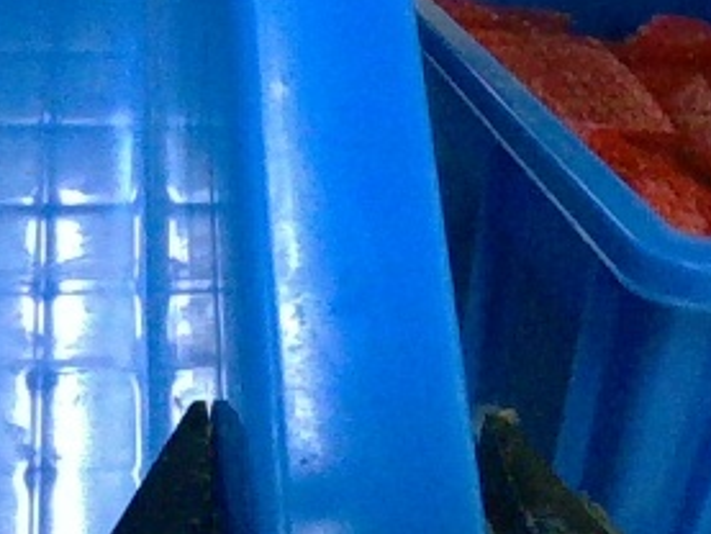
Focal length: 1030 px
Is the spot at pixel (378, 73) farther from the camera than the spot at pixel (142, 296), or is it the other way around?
The spot at pixel (142, 296)

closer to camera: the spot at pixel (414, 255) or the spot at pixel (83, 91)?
The spot at pixel (414, 255)

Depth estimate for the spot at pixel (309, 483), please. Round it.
About 7 cm

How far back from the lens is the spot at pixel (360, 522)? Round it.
About 7 cm

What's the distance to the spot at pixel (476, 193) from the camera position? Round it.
About 44 cm

